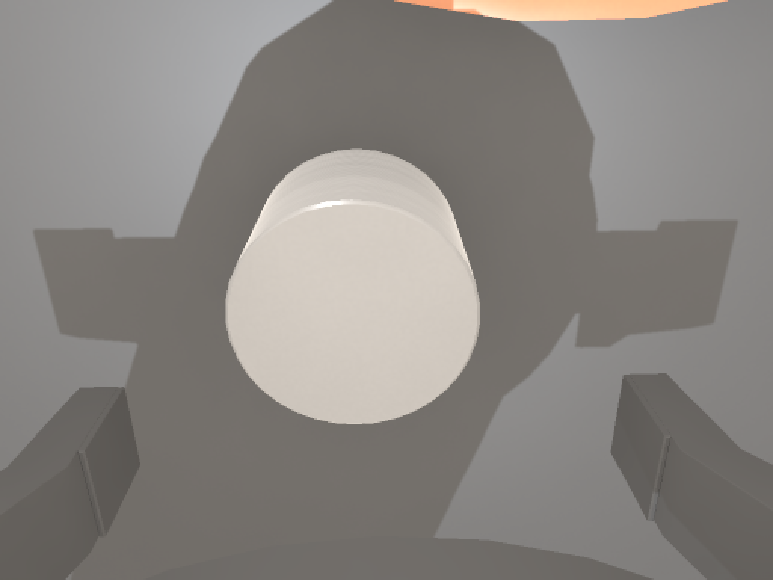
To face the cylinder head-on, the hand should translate 0.003 m left and 0.025 m up.
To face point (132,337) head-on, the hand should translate 0.051 m left and 0.000 m up.
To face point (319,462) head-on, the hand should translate 0.013 m left and 0.034 m down.
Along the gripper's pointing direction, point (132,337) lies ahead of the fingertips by 0.031 m.
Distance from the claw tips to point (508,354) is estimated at 0.042 m.
